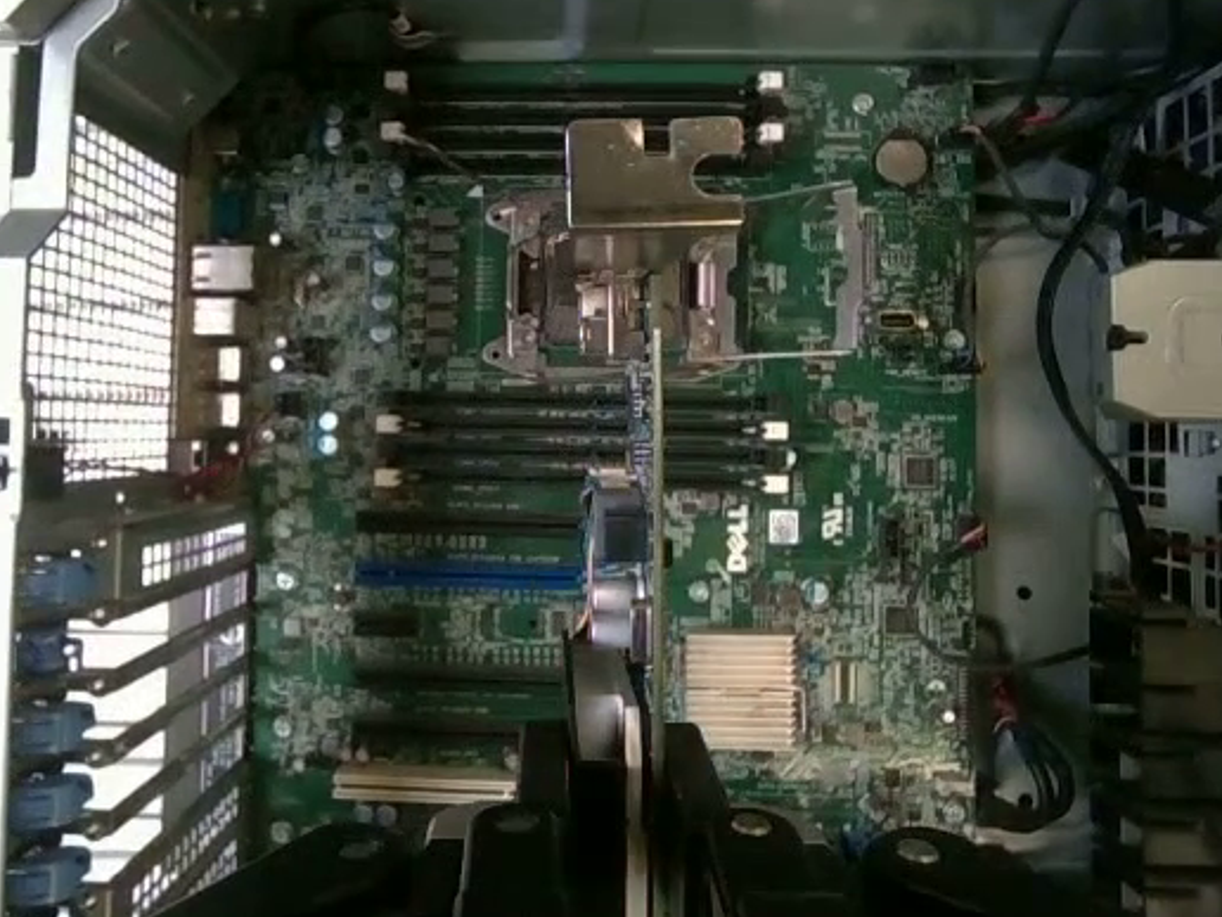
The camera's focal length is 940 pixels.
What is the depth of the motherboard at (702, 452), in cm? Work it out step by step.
True size ≈ 28.8 cm
Edges: (248, 454), (975, 451)
Size in pixels = √((975 − 248)² + (454 − 451)²) = 727 px
Depth = focal length × true size / size in pixels = 940 × 28.8 / 727 = 37.2 cm
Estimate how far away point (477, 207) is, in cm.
37.8
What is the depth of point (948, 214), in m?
0.368
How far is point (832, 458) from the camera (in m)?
0.366
